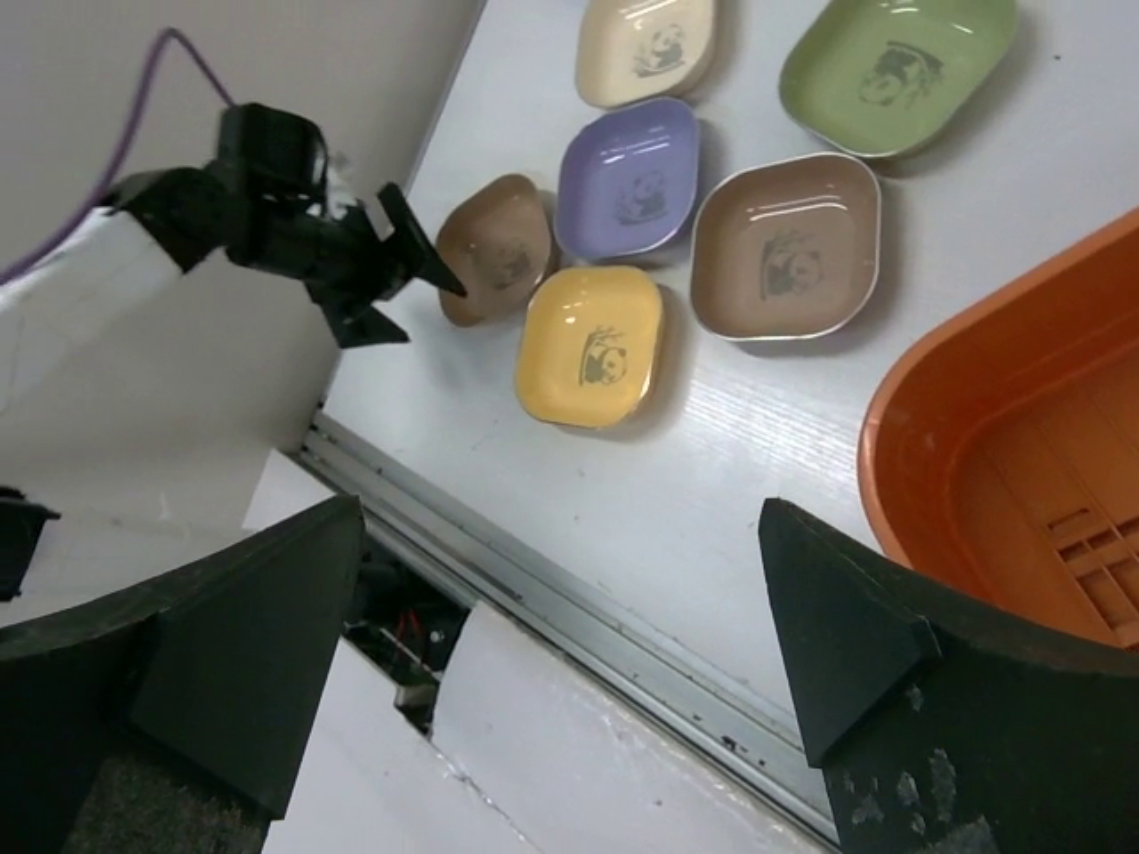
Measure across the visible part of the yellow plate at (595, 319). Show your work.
Actual size ≈ 14.4 cm
Edge pixels: (575, 426), (603, 267)
Size in pixels = √((603 - 575)² + (426 - 267)²) = 161 px
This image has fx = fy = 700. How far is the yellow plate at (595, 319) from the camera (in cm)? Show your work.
Distance from the camera = focal length · actual size / size in pixels = 700 · 14.4 / 161 = 62.6 cm
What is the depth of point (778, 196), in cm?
55.4
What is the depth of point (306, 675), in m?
0.121
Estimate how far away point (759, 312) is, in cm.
55.5
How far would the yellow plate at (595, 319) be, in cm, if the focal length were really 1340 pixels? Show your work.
Distance from the camera = focal length · actual size / size in pixels = 1340 · 14.4 / 161 = 119.9 cm
